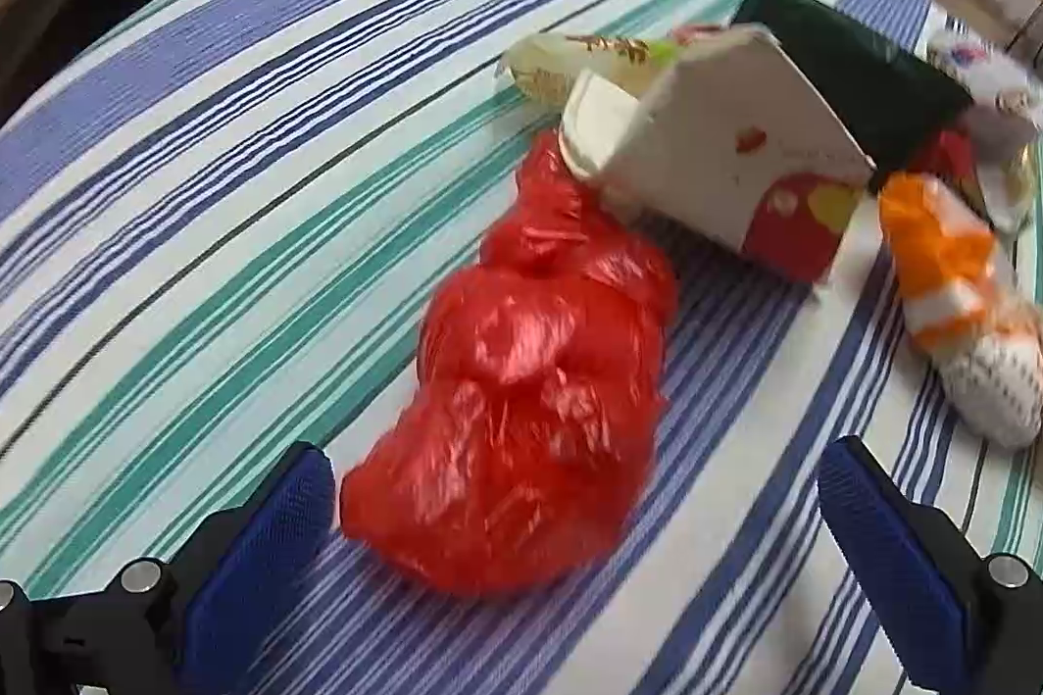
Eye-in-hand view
Measured point to point, the crumpled red plastic bag at (530, 405) and the white paper carton at (736, 149) are 0.068m apart.
The real-world width of the crumpled red plastic bag is close to 0.048m.
The crumpled red plastic bag lies at roughly 0.099m from the camera.
Comparing the dark green pouch and the orange-and-white wrapper, the smaller distance from the camera belongs to the orange-and-white wrapper.
Relative to the camera, the striped tablecloth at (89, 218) sits at a depth of 0.135m.
